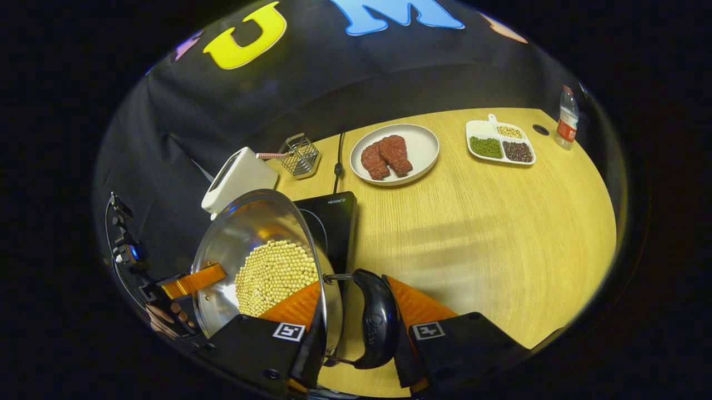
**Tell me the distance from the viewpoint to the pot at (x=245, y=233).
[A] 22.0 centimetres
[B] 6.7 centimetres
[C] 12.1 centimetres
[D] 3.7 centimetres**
A

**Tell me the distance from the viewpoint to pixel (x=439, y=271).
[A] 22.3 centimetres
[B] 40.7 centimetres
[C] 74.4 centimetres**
A

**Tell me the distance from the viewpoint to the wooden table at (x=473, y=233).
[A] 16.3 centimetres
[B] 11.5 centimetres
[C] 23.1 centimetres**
C

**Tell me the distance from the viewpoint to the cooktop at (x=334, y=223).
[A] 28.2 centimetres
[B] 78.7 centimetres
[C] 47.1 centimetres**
A

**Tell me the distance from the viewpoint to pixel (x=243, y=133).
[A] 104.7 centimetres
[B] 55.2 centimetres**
B

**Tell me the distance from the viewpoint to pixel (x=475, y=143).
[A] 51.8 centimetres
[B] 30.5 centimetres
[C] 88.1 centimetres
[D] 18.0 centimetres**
B

